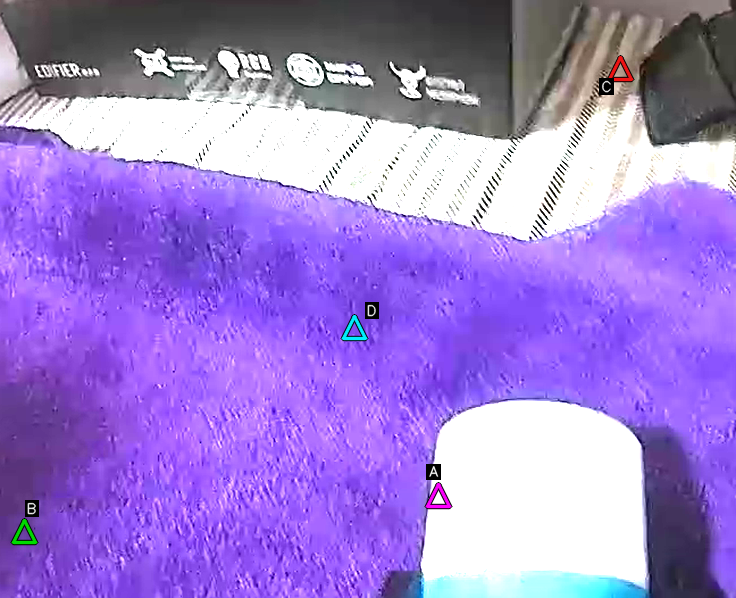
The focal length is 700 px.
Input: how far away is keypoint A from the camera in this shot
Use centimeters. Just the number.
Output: 11
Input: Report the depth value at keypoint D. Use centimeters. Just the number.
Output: 15
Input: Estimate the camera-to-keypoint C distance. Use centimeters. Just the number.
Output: 22
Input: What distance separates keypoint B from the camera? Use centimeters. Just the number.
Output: 15
